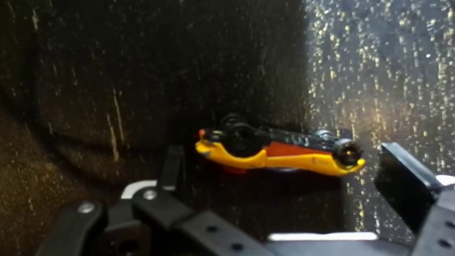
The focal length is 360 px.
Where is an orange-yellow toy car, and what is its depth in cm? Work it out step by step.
Location: (247, 148)
Edges: (200, 137), (362, 165)
Span in the image = √((362 − 200)² + (165 − 137)²) = 164 px
True span ≈ 6.9 cm
Distance from the camera = focal length × true span ÷ span in the image = 360 × 6.9 ÷ 164 = 15.1 cm
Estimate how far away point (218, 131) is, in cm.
15.6
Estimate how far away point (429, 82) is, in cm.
17.4
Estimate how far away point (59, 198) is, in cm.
17.2
